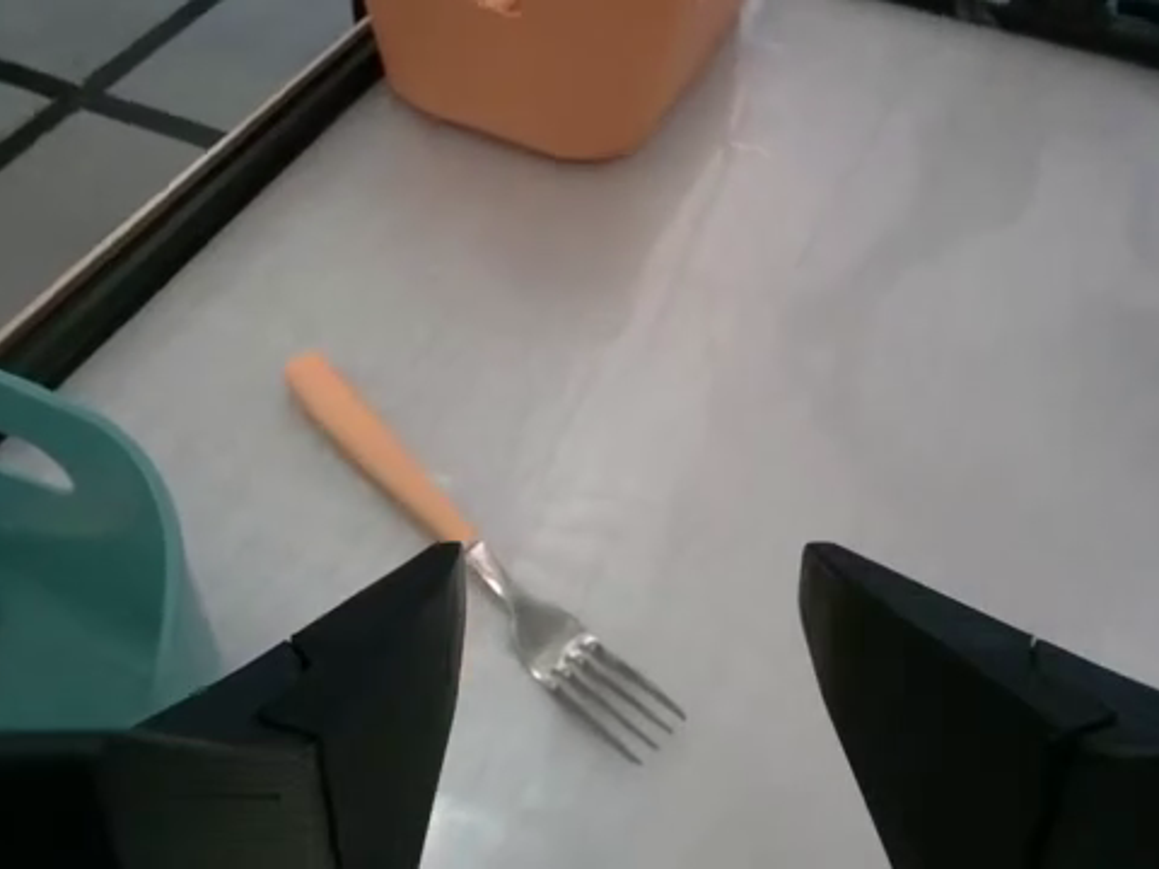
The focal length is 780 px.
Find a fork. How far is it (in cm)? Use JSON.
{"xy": [590, 679], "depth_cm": 27.0}
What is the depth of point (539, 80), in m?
0.39
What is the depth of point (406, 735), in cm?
7.9
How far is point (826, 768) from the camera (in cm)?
25.6
